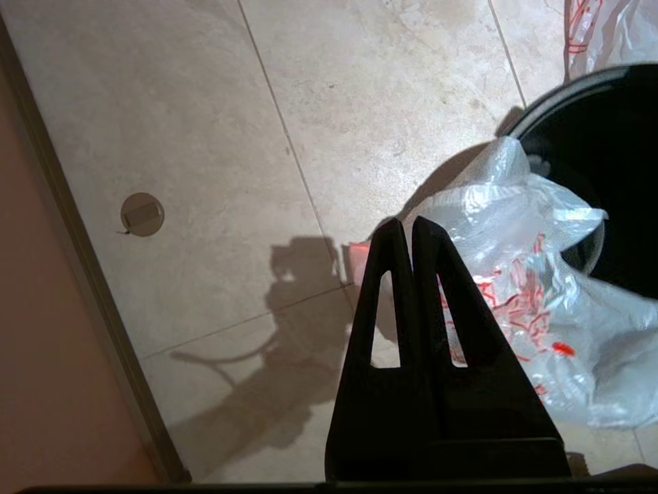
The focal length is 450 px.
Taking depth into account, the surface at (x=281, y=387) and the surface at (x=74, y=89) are 47.5 cm apart.
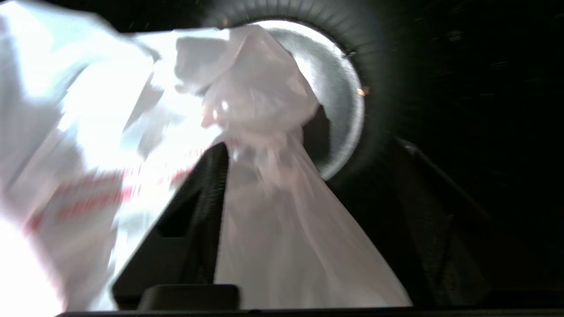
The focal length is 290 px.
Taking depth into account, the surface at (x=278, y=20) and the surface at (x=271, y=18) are 0.8 cm apart.
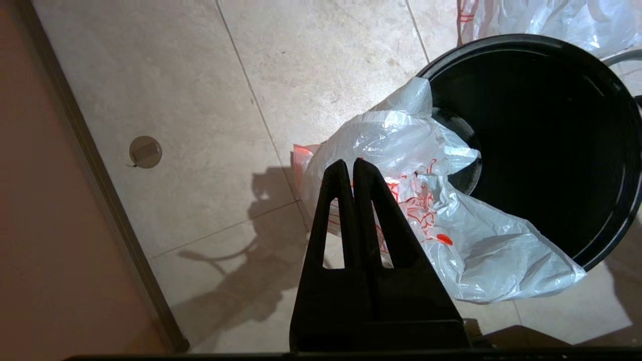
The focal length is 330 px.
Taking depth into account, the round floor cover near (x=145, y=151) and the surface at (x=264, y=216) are 24.1 cm apart.
